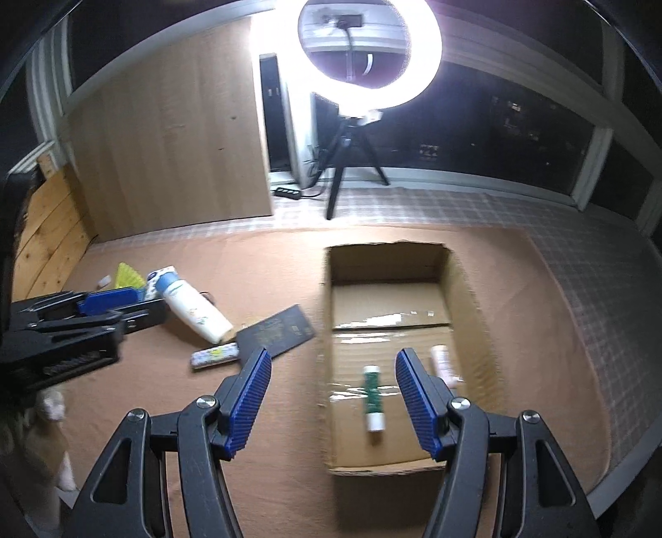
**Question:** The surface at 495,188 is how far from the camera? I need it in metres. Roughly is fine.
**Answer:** I'd say 0.56 m.

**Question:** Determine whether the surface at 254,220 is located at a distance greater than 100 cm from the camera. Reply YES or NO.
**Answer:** NO

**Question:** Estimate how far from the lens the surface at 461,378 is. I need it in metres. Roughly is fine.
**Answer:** Maybe 0.26 m.

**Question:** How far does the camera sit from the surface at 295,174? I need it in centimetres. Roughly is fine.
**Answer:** 56 cm from the camera.

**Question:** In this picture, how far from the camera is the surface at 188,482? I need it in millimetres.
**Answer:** That's 41 mm.

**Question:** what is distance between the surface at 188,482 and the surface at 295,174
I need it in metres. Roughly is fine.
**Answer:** Somewhere around 0.60 m.

